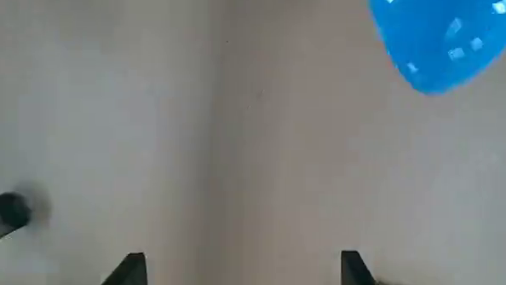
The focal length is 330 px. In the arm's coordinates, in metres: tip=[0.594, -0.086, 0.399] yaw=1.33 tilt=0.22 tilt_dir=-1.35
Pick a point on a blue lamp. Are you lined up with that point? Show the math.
Blue lamp: at (447, 14)
Where the gripper would land: (309, 119)
Offset right in the image ~ 0.103 m
Offset up in the image ~ 0.115 m
Image right, in the arm's axes = (cos(yaw), sin(yaw)) = (cos(1.33), sin(1.33)) = (0.238, 0.971)
Image up, in the arm's axes = (-sin(yaw), cos(yaw)) = (-0.971, 0.238)
Move = offset right * image right + offset up * image up = 0.103 * (0.238, 0.971) + 0.115 * (-0.971, 0.238) = (-0.087, 0.127) m
Target = tip + move = (0.594, -0.086) + (-0.087, 0.127) = (0.507, 0.041) m
Distance to move = sqrt((-0.087)**2 + 0.127**2) = 0.154 m
Lined up (within 0.02 m)? 0.154 >= 0.02, so no
